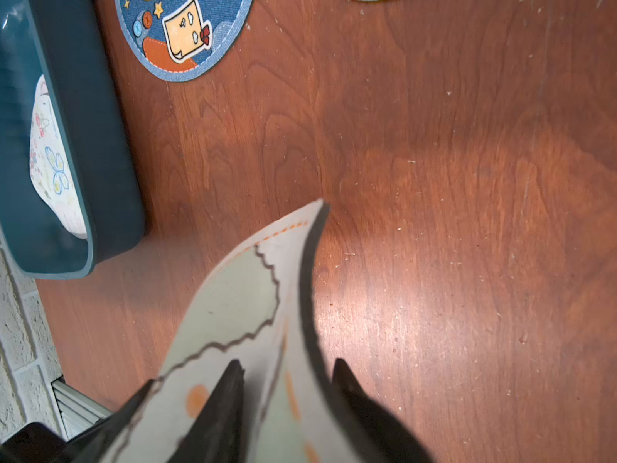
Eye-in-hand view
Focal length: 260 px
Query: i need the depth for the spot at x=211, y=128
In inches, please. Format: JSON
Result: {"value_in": 9.0}
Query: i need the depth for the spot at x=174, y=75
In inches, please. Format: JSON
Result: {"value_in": 9.1}
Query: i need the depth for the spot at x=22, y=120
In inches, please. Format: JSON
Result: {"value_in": 14.1}
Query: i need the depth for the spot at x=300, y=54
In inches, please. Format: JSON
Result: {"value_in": 7.2}
